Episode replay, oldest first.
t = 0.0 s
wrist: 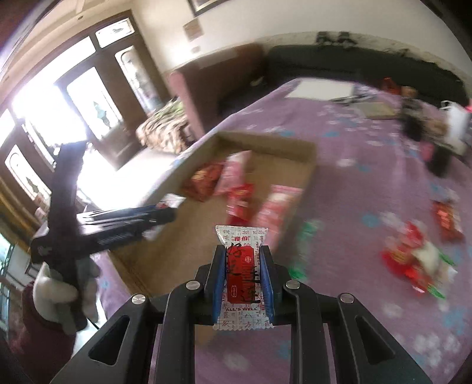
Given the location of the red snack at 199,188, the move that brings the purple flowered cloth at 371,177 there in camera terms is 0.258 meters to the left, 0.016 meters down and 0.062 meters forward.
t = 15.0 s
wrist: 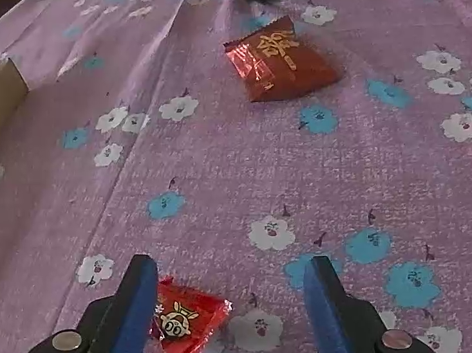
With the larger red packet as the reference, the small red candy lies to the left in the picture.
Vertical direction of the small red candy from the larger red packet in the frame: down
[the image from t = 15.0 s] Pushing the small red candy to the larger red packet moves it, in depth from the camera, farther
